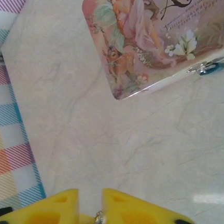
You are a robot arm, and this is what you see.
Prompt: Which way is the pink box near (156, 39), left or right of the gripper jaws?
Response: right

Prompt: Am I supposed to move up or down in my camera frame to point at the padlock near (211, 67)?
Response: up

Prompt: Homework: in the wrist camera image, how far above or below the gripper axis is the pink box near (156, 39)?
Response: 0.054 m up

Prompt: How far ahead of your fingertips is the padlock near (211, 67), counting only the way the gripper faces?
Response: approximately 0.186 m

Prompt: Depth to the pink box near (156, 39), please.
Response: approximately 0.255 m

